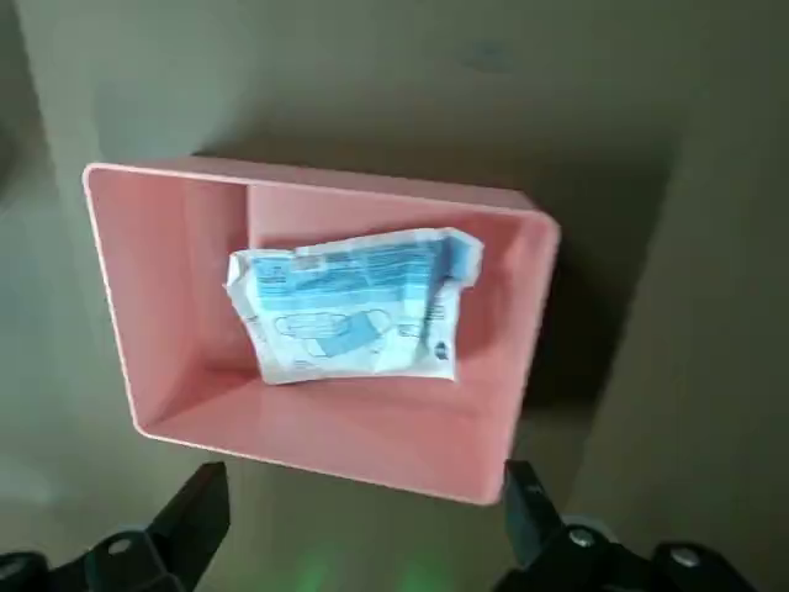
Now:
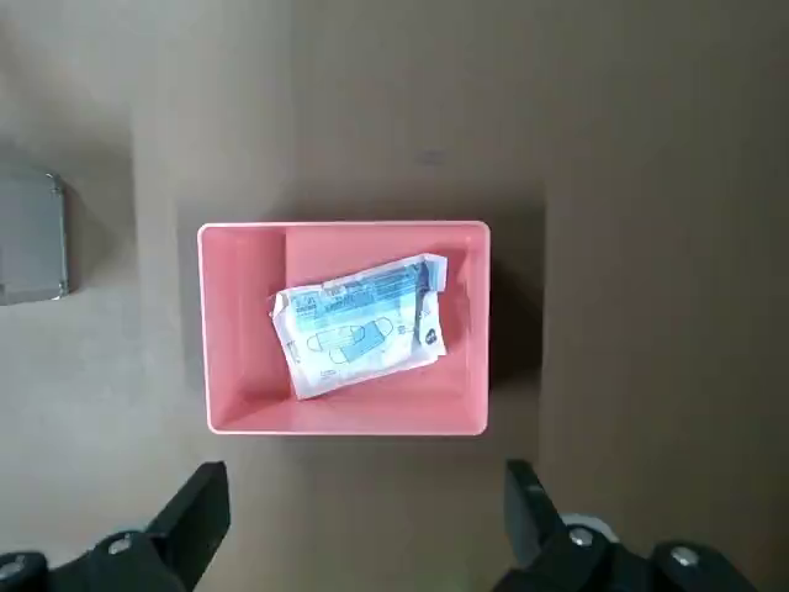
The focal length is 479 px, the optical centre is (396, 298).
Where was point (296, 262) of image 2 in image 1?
[262, 209]
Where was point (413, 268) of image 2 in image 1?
[429, 248]
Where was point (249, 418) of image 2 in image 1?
[194, 412]
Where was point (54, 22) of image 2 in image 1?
out of view
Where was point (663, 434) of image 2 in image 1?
[756, 509]
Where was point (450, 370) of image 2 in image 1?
[472, 381]
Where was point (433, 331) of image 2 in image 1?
[443, 345]
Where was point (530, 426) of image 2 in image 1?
[567, 463]
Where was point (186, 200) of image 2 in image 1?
[105, 94]
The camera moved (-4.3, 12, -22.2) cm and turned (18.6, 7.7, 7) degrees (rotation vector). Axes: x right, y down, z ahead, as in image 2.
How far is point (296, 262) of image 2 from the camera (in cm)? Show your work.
Match in image 1: (262, 209)
Lens distortion: small
Without the rotation = (262, 209) rotated by (-18.6, -7.7, -7) degrees = (189, 387)
Shift in y = 387 − 262 = 125 px
Pixels from centre = 387 − 298 = 89 px
Depth = (focal length × move down − pixels from centre × move ahead) ÷ shift = (479 × 12 − 89 × (-22.2)) ÷ 125 = (5748 − (-1975.8)) ÷ 125 = 7723.8 ÷ 125 = 61.8 cm
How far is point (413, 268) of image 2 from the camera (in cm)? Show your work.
Match in image 1: (429, 248)
Lens distortion: small
Without the rotation = (429, 248) rotated by (-18.6, -7.7, -7) degrees = (367, 406)
Shift in y = 406 − 268 = 138 px
Pixels from centre = 406 − 298 = 108 px
Depth = (focal length × move down − pixels from centre × move ahead) ÷ shift = (479 × 12 − 108 × (-22.2)) ÷ 138 = (5748 − (-2397.6)) ÷ 138 = 8145.6 ÷ 138 = 59.0 cm
